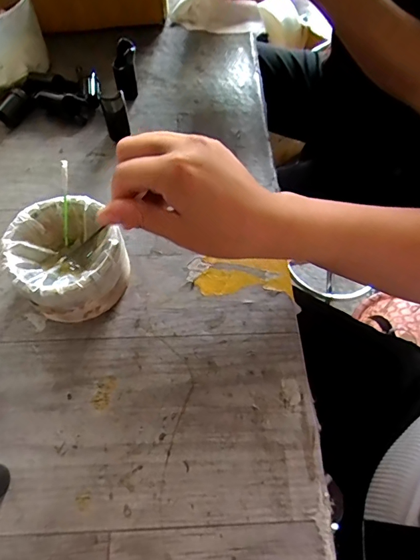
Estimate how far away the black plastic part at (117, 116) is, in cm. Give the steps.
Opposite edges: (103, 95), (116, 143)
Physical size ~ 4.9 cm
Size in the image = sqrt((116 - 103)**2 + (143 - 95)**2) = 50 px
Focal length ~ 400 px
Depth = focal length * physical size / size in the image = 400 * 4.9 / 50 = 39.2 cm
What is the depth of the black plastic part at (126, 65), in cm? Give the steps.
Opposite edges: (124, 37), (127, 101)
Physical size ~ 6.7 cm
Size in the image = sqrt((127 - 124)**2 + (101 - 37)**2) = 64 px
Depth = focal length * physical size / size in the image = 400 * 6.7 / 64 = 41.9 cm
